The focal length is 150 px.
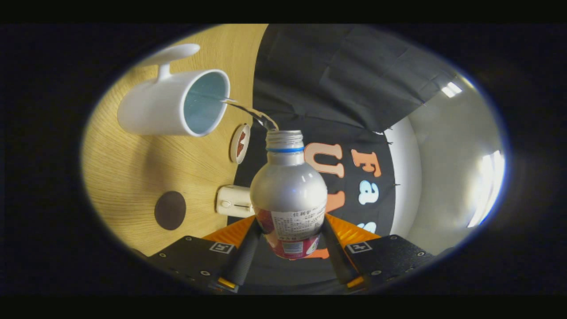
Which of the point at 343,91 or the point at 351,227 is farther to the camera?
the point at 343,91

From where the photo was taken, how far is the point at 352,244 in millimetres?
75

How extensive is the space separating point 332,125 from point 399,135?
49.18 inches

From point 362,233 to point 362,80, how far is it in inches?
39.21

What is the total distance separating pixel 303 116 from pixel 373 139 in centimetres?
66.0

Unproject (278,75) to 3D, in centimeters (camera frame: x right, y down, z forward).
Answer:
(-5.8, -63.7, 73.3)

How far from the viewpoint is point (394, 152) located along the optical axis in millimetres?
1454

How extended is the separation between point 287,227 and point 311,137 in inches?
38.78

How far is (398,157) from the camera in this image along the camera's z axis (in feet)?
4.734

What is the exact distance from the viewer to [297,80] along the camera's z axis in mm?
769

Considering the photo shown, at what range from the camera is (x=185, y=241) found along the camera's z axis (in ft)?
0.220

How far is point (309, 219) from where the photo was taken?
0.103m

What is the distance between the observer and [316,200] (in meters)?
0.102

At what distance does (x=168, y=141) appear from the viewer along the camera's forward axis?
0.174 metres

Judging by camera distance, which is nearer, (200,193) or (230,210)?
(200,193)

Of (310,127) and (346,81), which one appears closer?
(346,81)

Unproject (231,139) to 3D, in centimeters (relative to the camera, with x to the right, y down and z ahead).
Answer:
(-24.1, -12.7, 57.5)
